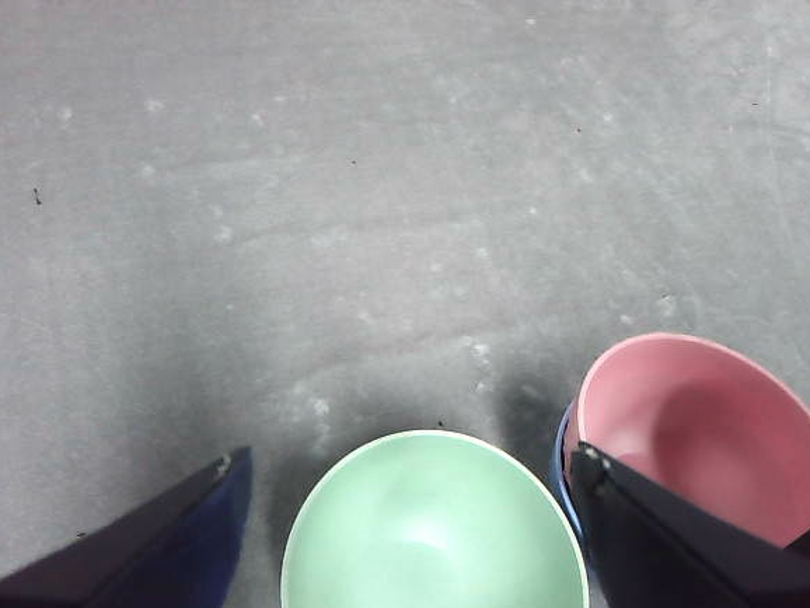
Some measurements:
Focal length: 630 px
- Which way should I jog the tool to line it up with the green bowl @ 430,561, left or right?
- right
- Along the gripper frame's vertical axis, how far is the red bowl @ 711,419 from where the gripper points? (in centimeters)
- 11.5 centimeters down
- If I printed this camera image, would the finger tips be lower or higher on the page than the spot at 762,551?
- higher
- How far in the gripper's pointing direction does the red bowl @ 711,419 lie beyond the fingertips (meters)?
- roughly 0.238 meters
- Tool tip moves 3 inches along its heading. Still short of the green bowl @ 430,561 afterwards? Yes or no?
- yes
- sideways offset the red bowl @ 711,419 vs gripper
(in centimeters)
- 18.5 centimeters to the right
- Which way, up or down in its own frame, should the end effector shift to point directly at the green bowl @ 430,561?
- down
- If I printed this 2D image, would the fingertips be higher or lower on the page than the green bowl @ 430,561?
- higher
